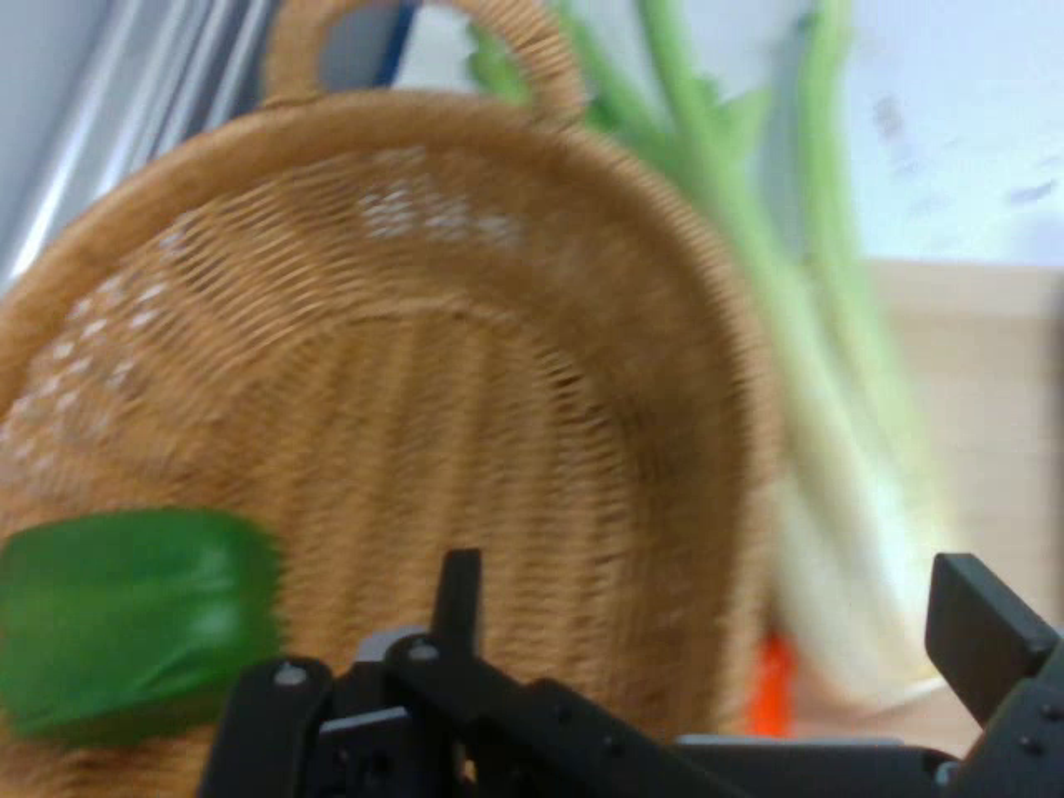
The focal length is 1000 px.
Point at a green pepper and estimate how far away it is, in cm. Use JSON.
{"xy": [130, 622], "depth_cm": 29.6}
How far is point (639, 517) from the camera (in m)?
0.341
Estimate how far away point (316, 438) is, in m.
0.375
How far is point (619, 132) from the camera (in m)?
0.410
